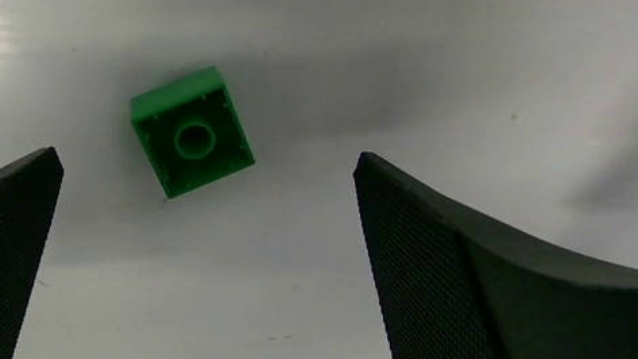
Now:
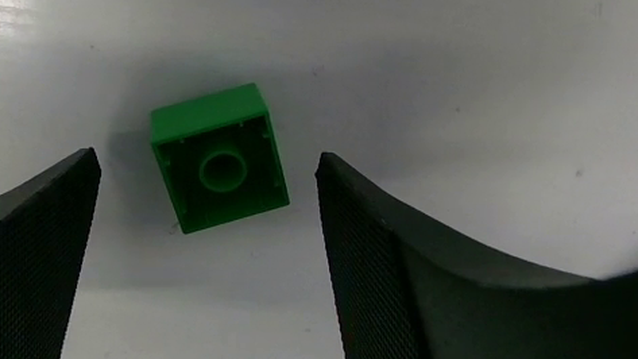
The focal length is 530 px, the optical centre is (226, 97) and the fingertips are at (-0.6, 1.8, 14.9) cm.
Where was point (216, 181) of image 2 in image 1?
[190, 150]
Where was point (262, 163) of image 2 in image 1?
[227, 130]
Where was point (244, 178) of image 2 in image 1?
[214, 145]
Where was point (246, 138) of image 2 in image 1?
[210, 110]
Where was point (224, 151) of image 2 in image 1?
[194, 123]
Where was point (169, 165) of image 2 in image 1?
[148, 139]
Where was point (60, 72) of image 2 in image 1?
[48, 74]
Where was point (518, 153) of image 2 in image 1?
[458, 104]
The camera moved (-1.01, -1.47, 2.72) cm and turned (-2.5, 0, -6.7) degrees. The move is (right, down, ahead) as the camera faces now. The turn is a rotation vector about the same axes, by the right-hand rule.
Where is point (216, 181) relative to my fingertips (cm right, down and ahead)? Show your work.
Same point in image 1: (190, 150)
Lens distortion: small
Without the rotation = (190, 150) rotated by (2.5, 0, 6.7) degrees = (186, 122)
Disparity in y = 122 - 181 = -59 px
Pixels from centre = 122 - 97 = 25 px
Depth = (focal length * move down - pixels from centre * move ahead) / disparity = (530 * (-1.47) - 25 * 2.72) / (-59) = (-779.1 - 68) / (-59) = -847.1 / (-59) = 14.4 cm
Right of the camera = (x - centre x) * depth / focal length = (216 - 226) * 14.4 / 530 = -0.3 cm
Down from the camera = (y - centre y) * depth / focal length = (181 - 97) * 14.4 / 530 = 2.3 cm
From the fingertips = (right, down, depth) - fingertips = (-0.3, 2.3, 14.4) - (-0.6, 1.8, 14.9) = (0.3, 0.5, -0.5) cm
Between the fingers? yes
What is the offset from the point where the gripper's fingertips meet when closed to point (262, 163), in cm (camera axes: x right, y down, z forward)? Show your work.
Same point in image 1: (227, 130)
Lens distortion: small
Without the rotation = (227, 130) rotated by (2.5, 0, 6.7) degrees = (224, 107)
Disparity in y = 107 - 163 = -56 px
Pixels from centre = 107 - 97 = 10 px
Depth = (focal length * move down - pixels from centre * move ahead) / disparity = (530 * (-1.47) - 10 * 2.72) / (-56) = (-779.1 - 27.2) / (-56) = -806.3 / (-56) = 14.4 cm
Right of the camera = (x - centre x) * depth / focal length = (262 - 226) * 14.4 / 530 = 1.0 cm
Down from the camera = (y - centre y) * depth / focal length = (163 - 97) * 14.4 / 530 = 1.8 cm
From the fingertips = (right, down, depth) - fingertips = (1.0, 1.8, 14.4) - (-0.6, 1.8, 14.9) = (1.6, 0.0, -0.5) cm
Between the fingers? yes
